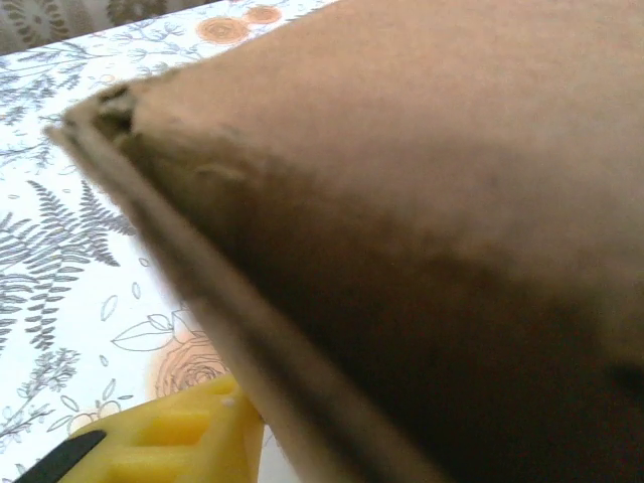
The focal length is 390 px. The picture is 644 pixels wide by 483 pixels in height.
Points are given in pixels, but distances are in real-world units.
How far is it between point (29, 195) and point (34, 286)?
2.24 inches

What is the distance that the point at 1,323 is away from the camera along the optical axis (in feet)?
0.56

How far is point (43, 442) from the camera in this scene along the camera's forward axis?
14.8 cm

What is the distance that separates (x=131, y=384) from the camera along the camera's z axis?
16.2 centimetres

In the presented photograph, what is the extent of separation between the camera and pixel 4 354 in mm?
164

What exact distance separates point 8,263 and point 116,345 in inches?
2.81

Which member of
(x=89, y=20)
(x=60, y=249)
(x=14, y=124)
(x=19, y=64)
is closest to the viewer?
(x=60, y=249)

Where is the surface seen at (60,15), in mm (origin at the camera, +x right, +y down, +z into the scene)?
(-193, -166, 284)

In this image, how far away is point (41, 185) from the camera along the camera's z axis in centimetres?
21.1

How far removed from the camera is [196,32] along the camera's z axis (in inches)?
11.86

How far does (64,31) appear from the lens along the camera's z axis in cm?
29.2

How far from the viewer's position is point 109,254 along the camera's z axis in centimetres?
19.3

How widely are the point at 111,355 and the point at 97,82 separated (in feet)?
0.63

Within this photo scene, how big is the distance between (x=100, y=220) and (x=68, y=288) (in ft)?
0.13

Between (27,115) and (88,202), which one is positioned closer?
(88,202)

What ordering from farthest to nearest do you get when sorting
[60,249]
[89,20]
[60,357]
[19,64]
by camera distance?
[89,20] > [19,64] > [60,249] > [60,357]

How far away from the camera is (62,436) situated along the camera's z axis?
0.491ft

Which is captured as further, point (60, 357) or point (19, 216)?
point (19, 216)

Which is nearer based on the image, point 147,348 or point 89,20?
point 147,348

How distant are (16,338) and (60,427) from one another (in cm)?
4.6

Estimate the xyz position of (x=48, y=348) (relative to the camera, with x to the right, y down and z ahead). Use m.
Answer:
(-0.119, 0.046, 0.167)

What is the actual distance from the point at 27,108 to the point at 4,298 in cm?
13.3

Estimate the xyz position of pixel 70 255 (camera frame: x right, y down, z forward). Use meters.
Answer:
(-0.125, 0.006, 0.191)
